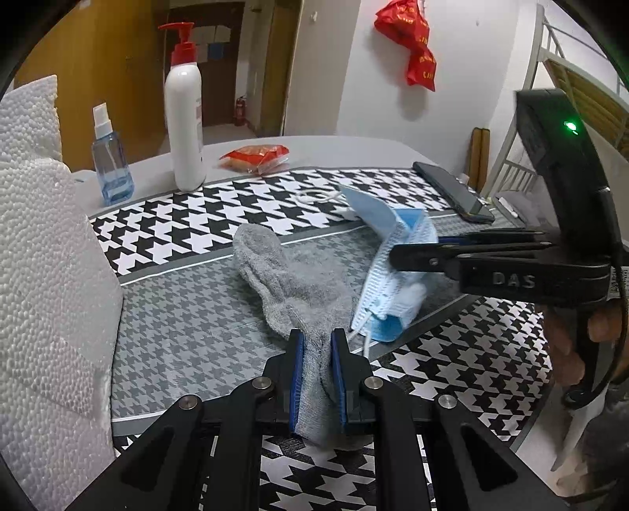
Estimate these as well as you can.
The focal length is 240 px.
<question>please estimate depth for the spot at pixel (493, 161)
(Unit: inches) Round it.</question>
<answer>I'd estimate 64 in.</answer>
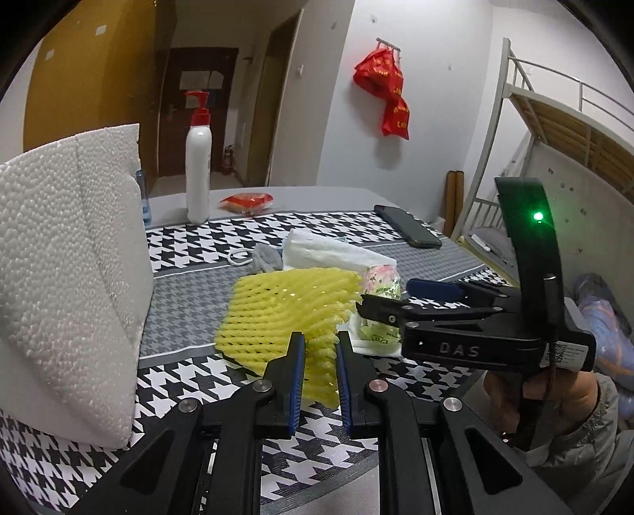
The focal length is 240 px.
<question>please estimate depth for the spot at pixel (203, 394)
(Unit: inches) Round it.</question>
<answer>I'd estimate 6 in.</answer>
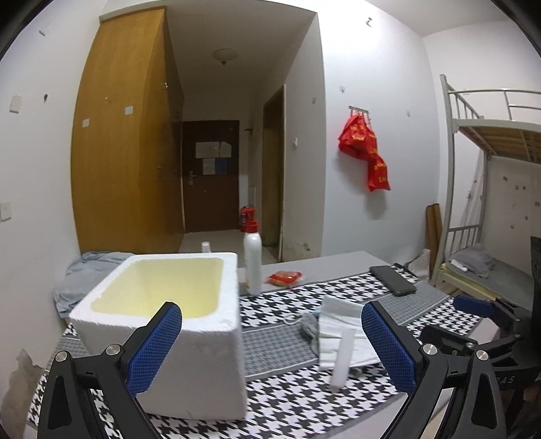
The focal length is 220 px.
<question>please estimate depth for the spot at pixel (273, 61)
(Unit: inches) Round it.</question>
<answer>I'd estimate 90 in.</answer>
